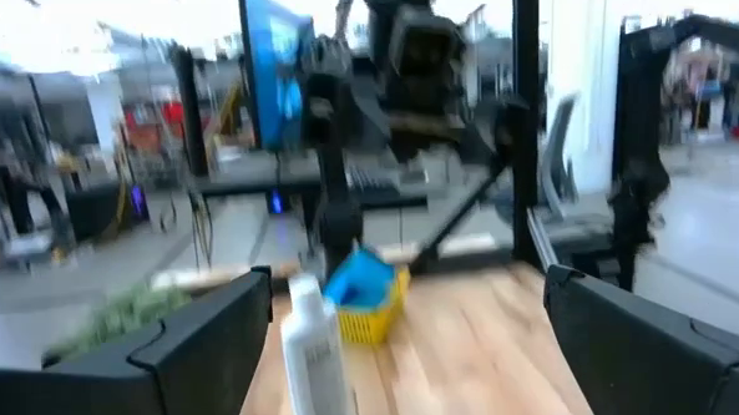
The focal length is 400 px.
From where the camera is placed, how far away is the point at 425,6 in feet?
1.22

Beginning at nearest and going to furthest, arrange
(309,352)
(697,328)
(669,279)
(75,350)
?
1. (697,328)
2. (309,352)
3. (75,350)
4. (669,279)

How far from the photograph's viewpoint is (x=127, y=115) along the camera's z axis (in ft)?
15.53

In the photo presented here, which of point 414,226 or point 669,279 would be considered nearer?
point 414,226

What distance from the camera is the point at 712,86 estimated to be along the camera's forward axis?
17.010ft

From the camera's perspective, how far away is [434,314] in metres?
0.65

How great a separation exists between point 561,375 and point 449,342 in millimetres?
150

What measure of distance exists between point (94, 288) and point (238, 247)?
117.3 cm

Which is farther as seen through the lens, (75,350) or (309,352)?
(75,350)

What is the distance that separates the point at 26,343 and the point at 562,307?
334.6 centimetres

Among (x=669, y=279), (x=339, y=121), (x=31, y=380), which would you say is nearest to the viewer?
(x=31, y=380)

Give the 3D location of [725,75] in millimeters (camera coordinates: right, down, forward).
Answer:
(4589, -1701, 5101)

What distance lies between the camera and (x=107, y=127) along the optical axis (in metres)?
4.72

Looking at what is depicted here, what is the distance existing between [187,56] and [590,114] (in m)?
3.85

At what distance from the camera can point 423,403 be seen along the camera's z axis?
45.6 centimetres

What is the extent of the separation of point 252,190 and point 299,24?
528mm

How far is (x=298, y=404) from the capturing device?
365 mm

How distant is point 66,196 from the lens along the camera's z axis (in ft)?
13.89

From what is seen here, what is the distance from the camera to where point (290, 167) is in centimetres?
135.6

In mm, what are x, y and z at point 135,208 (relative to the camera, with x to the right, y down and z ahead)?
(-2858, 16, 4914)

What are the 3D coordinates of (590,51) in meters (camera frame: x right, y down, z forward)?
(2.084, -1.472, 3.768)

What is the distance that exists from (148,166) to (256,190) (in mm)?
4348
